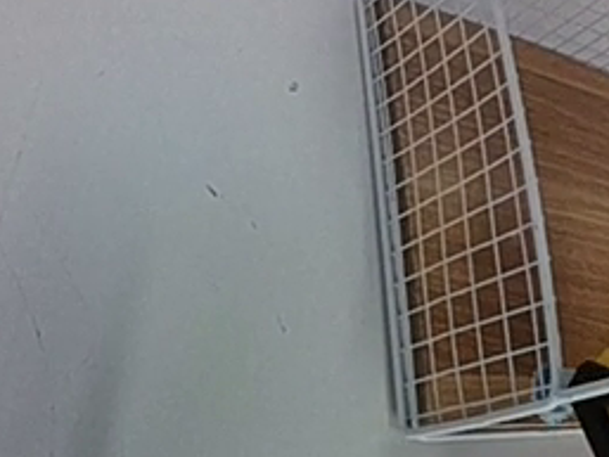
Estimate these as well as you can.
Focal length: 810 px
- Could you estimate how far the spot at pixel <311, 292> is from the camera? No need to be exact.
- approx. 0.29 meters
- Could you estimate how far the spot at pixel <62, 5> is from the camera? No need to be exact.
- approx. 0.28 meters
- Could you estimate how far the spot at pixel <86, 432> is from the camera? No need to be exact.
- approx. 0.24 meters
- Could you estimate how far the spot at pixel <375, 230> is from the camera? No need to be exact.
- approx. 0.32 meters
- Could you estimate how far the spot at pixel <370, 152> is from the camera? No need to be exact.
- approx. 0.33 meters
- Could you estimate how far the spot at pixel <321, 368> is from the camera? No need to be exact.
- approx. 0.29 meters
